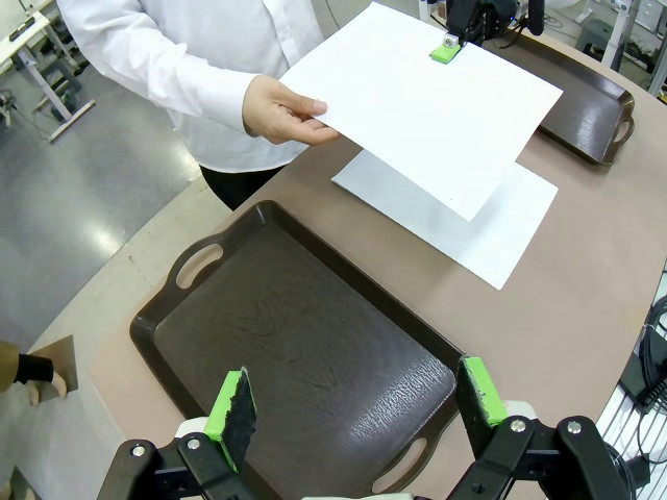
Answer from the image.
What depth would a depth sensor at the camera report for point <8, 261>? Tell me briefly.
From the lens, point <8, 261> is about 164.6 centimeters away.
Is point <619, 352> further back in the scene than point <123, 478>?
Yes.
So is point <537, 399> further from the camera than 60 centimeters, would you say?
No.
Estimate how far from the lens point <503, 65> is. Tell me briefly.
The camera sees point <503, 65> at a depth of 38.7 centimeters.
